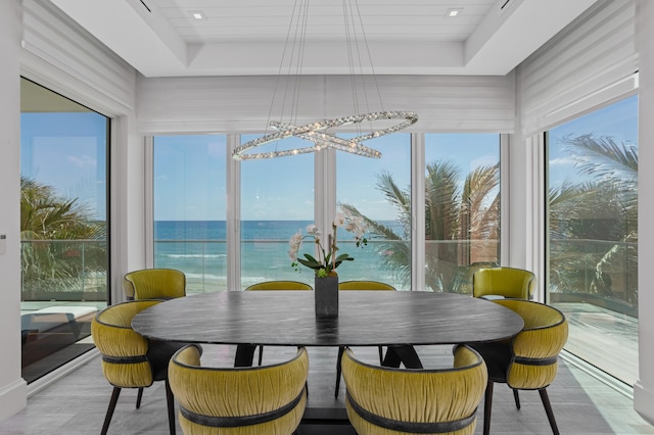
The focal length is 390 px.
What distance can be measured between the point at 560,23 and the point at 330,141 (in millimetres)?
1973

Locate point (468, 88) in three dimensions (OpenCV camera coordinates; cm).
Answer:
(151, -138, 417)

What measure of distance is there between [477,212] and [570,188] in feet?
3.40

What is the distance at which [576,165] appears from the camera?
11.3ft

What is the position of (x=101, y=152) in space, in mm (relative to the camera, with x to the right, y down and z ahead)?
(-2223, -640, 3859)

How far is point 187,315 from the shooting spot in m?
2.08

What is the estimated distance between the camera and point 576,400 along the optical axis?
103 inches

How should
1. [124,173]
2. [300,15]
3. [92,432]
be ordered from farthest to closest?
1. [124,173]
2. [300,15]
3. [92,432]

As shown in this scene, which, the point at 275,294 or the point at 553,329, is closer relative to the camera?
the point at 553,329

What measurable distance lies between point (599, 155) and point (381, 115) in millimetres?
2077

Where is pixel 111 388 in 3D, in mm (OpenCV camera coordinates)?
(-1566, 1246, 2848)

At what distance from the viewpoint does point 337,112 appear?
4164 millimetres

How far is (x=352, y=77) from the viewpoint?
13.6ft

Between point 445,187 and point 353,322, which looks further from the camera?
point 445,187

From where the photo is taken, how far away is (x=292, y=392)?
153 centimetres

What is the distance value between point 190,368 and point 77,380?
2.21m

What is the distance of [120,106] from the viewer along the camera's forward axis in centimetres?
388

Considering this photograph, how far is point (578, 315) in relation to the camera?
3439 millimetres

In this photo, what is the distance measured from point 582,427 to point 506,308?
0.88 meters

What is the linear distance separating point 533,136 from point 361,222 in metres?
2.84

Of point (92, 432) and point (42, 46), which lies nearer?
point (92, 432)

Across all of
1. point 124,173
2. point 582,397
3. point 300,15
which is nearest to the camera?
point 582,397

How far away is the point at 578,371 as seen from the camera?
3145mm
